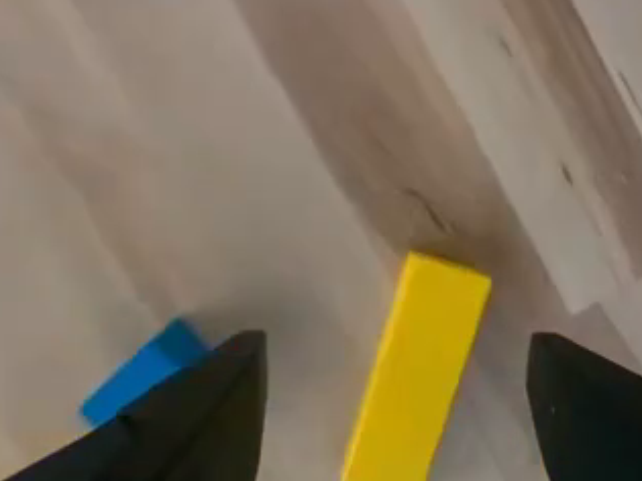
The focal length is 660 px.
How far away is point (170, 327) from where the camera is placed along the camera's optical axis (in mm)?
201

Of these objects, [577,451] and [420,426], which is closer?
[577,451]

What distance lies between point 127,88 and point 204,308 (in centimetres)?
7.1

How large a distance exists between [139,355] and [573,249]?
132 mm

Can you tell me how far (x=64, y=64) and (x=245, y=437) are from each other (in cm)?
15.4

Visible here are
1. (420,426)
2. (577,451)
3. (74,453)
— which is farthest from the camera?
(420,426)

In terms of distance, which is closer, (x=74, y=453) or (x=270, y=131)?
(x=74, y=453)

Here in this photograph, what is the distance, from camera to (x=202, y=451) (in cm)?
7.0

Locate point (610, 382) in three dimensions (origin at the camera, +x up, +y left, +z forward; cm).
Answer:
(-1.9, -3.8, 8.4)

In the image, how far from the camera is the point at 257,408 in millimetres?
95

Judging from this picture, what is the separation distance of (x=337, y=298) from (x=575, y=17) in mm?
110

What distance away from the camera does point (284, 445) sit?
0.696ft

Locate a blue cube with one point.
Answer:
(145, 373)

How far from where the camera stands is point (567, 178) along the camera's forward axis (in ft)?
0.648

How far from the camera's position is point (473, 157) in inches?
7.82

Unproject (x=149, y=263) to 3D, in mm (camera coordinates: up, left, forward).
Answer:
(-7, 53, 208)

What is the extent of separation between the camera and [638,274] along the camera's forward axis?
19.9 cm

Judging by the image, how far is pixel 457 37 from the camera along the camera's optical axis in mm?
195

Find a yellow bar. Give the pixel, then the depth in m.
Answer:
[416, 378], 0.190 m
